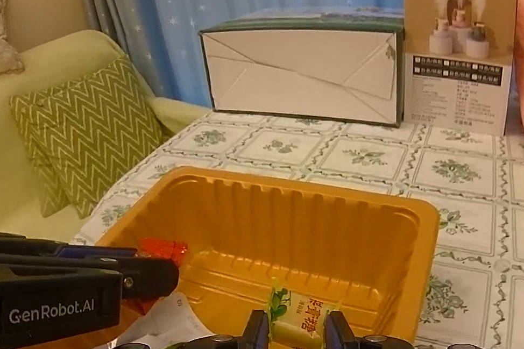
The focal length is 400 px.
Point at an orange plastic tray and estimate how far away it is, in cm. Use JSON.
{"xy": [358, 249], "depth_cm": 28.3}
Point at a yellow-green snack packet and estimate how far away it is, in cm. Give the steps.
Pixel: (296, 314)
Edge pixels: (287, 346), (305, 295)
Apparent size = sqrt((305 - 287)**2 + (346 - 295)**2) = 54 px
Real size ~ 2.2 cm
Distance from the camera = focal length * real size / apparent size = 400 * 2.2 / 54 = 16.3 cm
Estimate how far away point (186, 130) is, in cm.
53.7
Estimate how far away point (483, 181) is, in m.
0.38
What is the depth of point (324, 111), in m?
0.51
